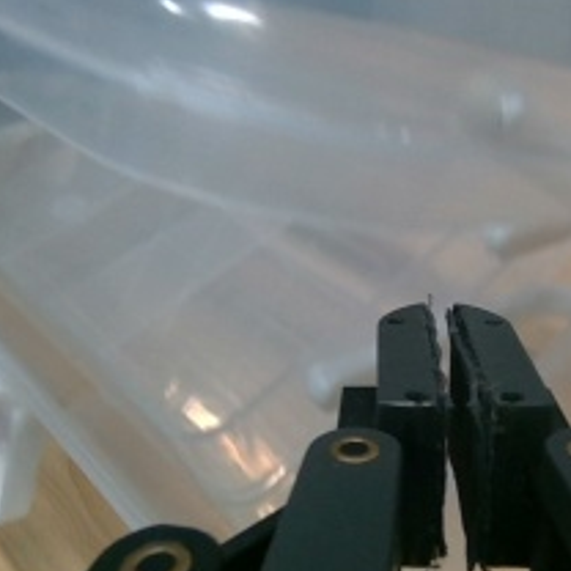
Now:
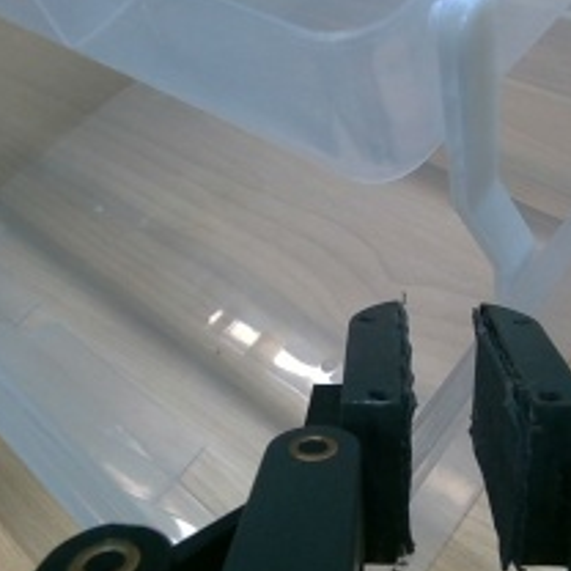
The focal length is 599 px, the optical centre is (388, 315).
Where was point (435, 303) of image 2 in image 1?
hidden
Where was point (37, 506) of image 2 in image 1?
[56, 565]
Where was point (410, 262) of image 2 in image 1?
hidden
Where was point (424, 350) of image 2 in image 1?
hidden
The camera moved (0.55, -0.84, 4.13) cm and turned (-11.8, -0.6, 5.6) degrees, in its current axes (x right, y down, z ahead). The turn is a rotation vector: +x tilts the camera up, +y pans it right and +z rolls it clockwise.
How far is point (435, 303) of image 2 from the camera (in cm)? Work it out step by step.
Same point in image 1: hidden, so can't triangulate
Depth: about 24.2 cm
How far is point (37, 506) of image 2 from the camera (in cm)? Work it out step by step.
Same point in image 1: (56, 565)
Lens distortion: small
Without the rotation = (56, 565) rotated by (11.8, 0.6, -5.6) degrees = (104, 457)
Parallax in x = 104 - 37 = 67 px
Pixels from centre = 104 - 388 = -284 px
Depth = (focal length * move right - pixels from centre * move ahead) / parallax = (599 * 0.55 - (-284) * 4.13) / 67 = (329.45 - (-1172.92)) / 67 = 1502.37 / 67 = 22.4 cm
